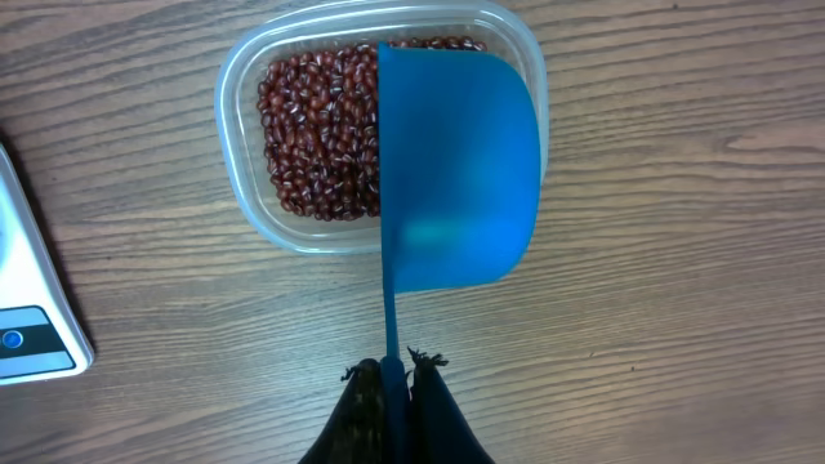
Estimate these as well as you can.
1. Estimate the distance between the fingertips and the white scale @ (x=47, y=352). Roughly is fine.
~31 cm
